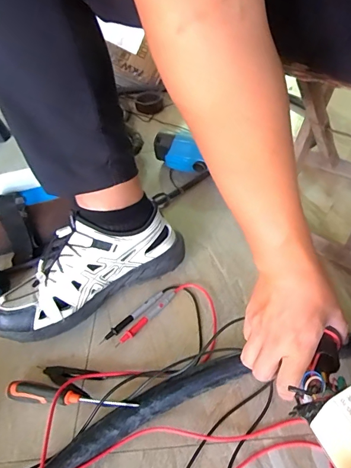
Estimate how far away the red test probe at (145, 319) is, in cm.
52.7
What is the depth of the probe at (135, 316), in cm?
53.1
